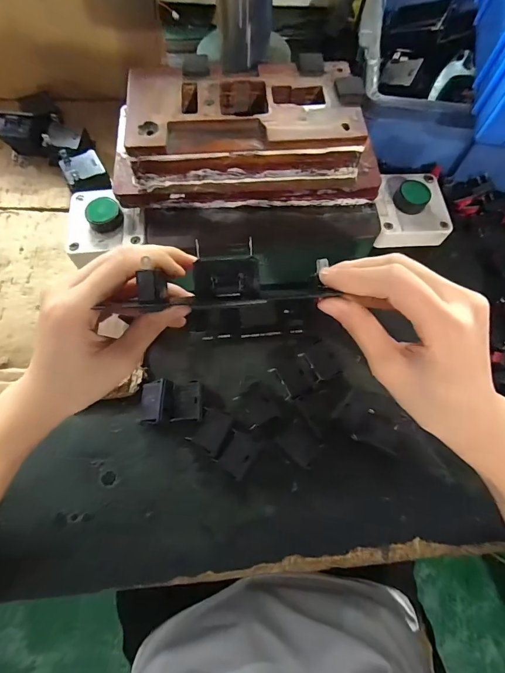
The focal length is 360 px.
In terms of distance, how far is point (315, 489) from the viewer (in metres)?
0.284

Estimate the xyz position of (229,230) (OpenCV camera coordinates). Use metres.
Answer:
(-0.019, -0.089, 0.299)

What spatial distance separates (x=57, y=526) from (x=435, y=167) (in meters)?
0.460

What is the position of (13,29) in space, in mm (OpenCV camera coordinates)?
(-249, -320, 374)

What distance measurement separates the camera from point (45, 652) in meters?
0.789

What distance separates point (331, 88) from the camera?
0.926ft

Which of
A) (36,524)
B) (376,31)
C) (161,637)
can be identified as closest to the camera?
(36,524)

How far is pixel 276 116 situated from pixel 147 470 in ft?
0.966

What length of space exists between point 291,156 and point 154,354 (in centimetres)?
20.1

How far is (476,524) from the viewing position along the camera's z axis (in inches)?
10.99

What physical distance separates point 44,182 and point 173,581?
40.3cm

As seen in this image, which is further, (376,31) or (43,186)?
(43,186)

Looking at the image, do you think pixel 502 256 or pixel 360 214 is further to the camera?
pixel 502 256

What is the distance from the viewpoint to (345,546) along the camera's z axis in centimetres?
27.2

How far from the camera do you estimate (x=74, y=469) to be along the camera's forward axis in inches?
11.22

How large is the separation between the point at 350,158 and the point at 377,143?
0.377ft

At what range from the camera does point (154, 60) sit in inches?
15.17

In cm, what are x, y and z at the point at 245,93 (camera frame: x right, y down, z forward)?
(-0.6, -20.0, 29.5)

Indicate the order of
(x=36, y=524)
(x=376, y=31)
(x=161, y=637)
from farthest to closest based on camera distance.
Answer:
(x=161, y=637) → (x=376, y=31) → (x=36, y=524)

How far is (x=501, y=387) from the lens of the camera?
0.309 m

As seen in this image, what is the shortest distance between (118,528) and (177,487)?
0.166 ft

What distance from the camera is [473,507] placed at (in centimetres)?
28.2

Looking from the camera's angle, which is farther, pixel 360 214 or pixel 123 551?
pixel 360 214
